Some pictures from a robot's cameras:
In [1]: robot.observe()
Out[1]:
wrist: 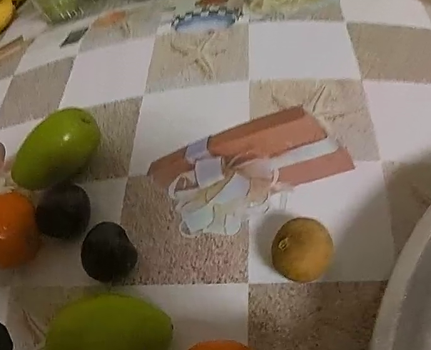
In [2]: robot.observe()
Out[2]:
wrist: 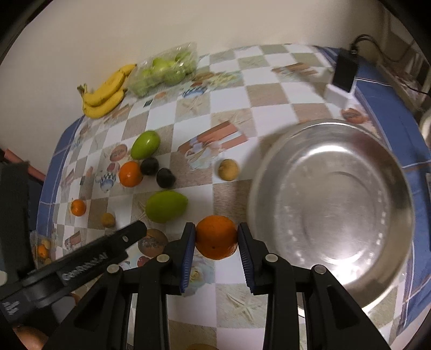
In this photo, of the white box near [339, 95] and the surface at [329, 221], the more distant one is the white box near [339, 95].
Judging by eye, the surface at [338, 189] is 16 cm from the camera.
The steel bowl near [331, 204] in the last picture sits 16 cm from the camera.
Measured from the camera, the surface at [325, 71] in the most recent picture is 23 cm away.
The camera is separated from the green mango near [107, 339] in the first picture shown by 13 cm.
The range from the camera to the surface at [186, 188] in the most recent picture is 22 cm.
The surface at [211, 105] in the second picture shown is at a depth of 26 cm.
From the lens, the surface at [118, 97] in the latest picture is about 36 cm away.
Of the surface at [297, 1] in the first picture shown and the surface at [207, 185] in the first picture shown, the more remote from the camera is the surface at [297, 1] in the first picture shown.
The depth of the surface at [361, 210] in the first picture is 17 cm.
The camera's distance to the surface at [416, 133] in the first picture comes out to 19 cm.
